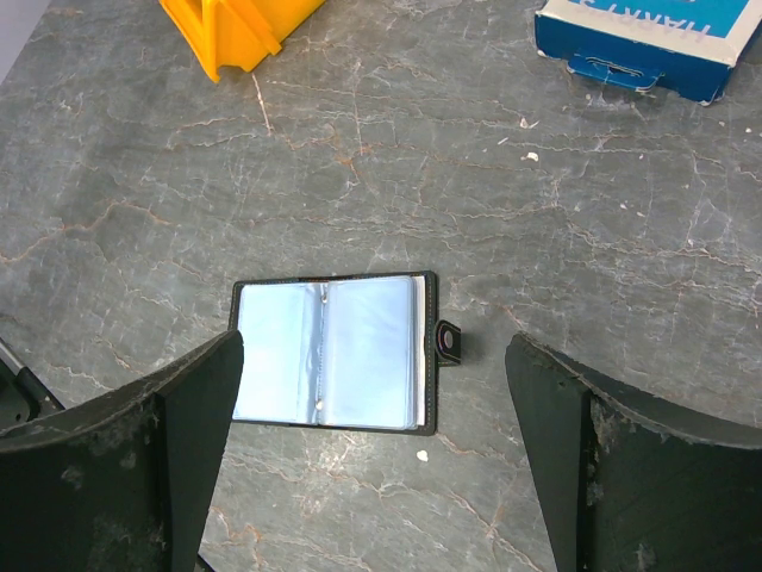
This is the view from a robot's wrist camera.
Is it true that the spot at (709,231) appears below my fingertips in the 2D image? no
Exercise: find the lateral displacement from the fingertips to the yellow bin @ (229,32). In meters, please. left 0.111
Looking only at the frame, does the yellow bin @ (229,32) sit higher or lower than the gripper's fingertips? higher
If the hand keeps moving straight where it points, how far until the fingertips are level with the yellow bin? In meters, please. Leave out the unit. 0.303
